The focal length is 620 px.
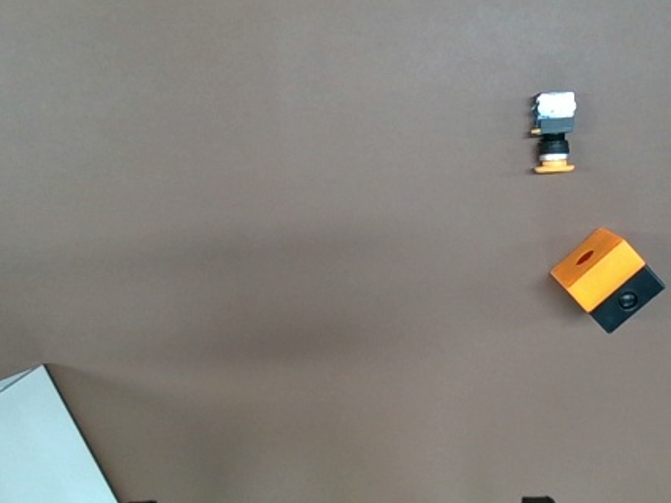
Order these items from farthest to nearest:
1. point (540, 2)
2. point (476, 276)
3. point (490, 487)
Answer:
point (490, 487), point (476, 276), point (540, 2)

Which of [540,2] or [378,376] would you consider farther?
[378,376]

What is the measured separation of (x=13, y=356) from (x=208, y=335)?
235 millimetres

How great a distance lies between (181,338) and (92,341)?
104 mm

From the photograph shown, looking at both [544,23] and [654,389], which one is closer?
[544,23]

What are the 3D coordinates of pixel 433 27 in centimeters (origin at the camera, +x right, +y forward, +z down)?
(9.7, 60.8, -21.9)

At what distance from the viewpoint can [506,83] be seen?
0.61 metres

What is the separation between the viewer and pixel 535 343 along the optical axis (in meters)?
0.66

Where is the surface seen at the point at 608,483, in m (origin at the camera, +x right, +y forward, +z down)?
(0.322, 0.687, 0.274)

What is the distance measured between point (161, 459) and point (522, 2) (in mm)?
645

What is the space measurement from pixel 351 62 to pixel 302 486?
486 mm

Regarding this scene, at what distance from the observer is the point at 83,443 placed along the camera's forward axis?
737mm

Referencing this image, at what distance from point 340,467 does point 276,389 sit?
123mm

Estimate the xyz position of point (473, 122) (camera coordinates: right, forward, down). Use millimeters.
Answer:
(141, 622, -130)

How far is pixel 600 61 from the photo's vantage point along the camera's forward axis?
23.45 inches

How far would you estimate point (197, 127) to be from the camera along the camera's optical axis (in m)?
0.65

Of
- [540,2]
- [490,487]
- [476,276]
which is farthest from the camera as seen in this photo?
[490,487]

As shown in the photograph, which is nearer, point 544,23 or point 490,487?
point 544,23

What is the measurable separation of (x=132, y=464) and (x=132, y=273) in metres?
0.24

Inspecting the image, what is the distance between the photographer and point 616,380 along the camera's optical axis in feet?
2.16

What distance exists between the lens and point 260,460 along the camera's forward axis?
72.7 centimetres

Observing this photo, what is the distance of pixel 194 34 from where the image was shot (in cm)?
63.6

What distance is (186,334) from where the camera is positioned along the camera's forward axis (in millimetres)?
703
